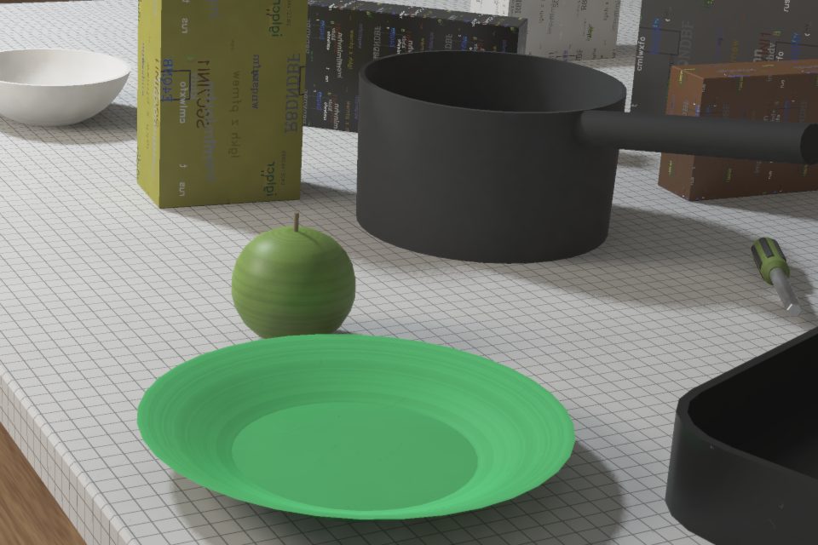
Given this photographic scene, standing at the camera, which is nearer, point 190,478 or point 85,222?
point 190,478

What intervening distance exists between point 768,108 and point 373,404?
488mm

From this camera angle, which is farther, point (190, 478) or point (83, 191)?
point (83, 191)

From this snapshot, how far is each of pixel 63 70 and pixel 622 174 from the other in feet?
1.463

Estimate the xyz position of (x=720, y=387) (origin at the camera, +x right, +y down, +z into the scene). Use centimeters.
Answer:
(14.1, 5.2, 76.4)

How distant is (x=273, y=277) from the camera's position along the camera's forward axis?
0.854 m

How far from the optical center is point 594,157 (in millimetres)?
1033

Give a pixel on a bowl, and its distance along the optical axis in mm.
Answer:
[58,71], 1328 mm

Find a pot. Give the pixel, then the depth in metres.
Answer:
(516, 158), 1.006 metres

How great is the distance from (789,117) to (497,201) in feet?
0.934

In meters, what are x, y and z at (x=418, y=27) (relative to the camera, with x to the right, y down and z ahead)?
(0.007, -0.182, 1.259)

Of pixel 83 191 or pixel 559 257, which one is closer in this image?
pixel 559 257

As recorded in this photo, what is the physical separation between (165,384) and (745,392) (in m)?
0.268

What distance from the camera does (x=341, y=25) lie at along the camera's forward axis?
4.177 feet

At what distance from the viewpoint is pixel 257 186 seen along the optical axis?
43.76 inches

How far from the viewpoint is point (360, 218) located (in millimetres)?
1083

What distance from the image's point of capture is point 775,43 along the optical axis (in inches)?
50.45

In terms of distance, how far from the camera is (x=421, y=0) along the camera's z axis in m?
1.833

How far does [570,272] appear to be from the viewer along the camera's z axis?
1.021m
